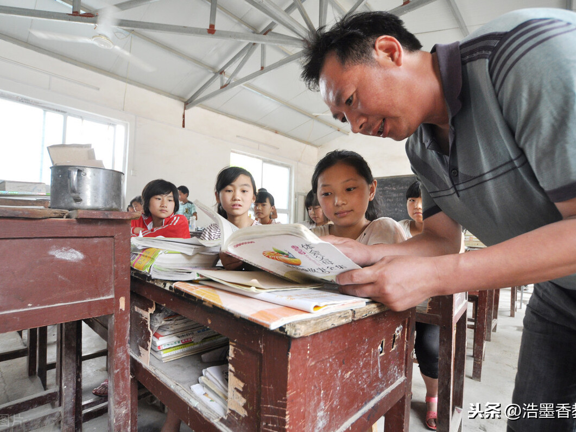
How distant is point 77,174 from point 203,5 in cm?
423

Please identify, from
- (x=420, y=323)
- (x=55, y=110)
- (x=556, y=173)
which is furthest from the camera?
(x=55, y=110)

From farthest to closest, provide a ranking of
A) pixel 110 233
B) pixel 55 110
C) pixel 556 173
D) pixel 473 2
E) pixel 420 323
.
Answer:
pixel 55 110 → pixel 473 2 → pixel 420 323 → pixel 110 233 → pixel 556 173

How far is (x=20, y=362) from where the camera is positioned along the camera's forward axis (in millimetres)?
2172

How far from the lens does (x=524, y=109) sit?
1.58 feet

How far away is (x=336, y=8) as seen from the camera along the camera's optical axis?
164 inches

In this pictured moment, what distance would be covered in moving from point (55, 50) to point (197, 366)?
5.54m

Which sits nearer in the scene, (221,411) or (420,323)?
(221,411)

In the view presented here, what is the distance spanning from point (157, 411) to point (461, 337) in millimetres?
1632

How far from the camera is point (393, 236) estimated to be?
1.23 metres

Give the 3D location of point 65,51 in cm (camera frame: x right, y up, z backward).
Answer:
(-332, 246, -445)

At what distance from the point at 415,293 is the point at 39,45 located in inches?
233

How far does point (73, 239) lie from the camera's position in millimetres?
809

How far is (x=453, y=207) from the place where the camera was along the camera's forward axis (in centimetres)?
77

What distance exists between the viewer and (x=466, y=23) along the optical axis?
13.1 feet

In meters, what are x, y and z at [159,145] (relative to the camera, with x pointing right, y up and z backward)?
(-2.39, 1.31, -5.52)

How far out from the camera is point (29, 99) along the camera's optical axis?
4318 mm

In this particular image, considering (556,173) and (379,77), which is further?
(379,77)

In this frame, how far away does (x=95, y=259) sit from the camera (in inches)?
33.2

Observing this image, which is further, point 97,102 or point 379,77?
point 97,102

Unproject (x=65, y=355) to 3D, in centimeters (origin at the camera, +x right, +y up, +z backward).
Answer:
(-86, -54, -116)

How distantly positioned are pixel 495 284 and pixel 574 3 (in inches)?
190

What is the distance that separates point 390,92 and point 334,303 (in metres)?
0.46
